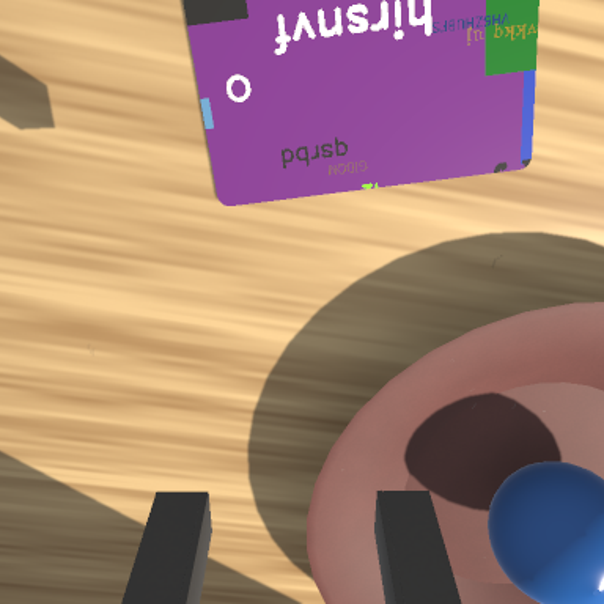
How much lateral travel brings the tool tip in line with the card in millimeters?
Answer:
17 mm right
After going 32 mm forward, am I still short of the plate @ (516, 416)?
Answer:
Yes
lateral offset of the plate from the gripper fingers in millimeters?
Answer:
72 mm right
Give the fingertip-relative position of the ball, gripper frame. Measure in millimeters.
Answer:
75 mm right, 51 mm down and 41 mm forward
Point (316, 159) closer than 45 mm to the fingertips?
Answer:
No
In the wrist camera image, does the gripper need to move up or down to point straight at the card?
Answer:
Up
Which way should the end effector shift to line up with point (68, 335), left or right?
Answer:
Left
